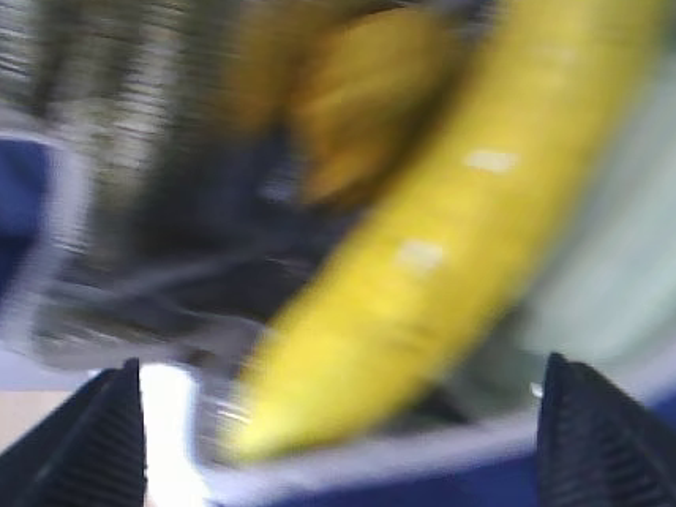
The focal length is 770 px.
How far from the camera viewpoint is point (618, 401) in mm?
101

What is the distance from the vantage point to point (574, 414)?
4.12 inches

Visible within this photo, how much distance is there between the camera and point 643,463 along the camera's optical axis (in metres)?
0.087

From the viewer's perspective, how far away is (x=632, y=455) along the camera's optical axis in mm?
89

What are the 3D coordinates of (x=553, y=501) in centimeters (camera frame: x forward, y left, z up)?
(11.3, -3.1, -3.6)

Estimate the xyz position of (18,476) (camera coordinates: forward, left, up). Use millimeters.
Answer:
(85, 35, -24)

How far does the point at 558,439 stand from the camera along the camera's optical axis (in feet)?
0.362

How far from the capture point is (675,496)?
8.0 centimetres

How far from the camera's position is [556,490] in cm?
11.2

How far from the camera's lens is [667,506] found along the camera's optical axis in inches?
3.15

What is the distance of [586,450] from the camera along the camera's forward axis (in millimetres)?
101
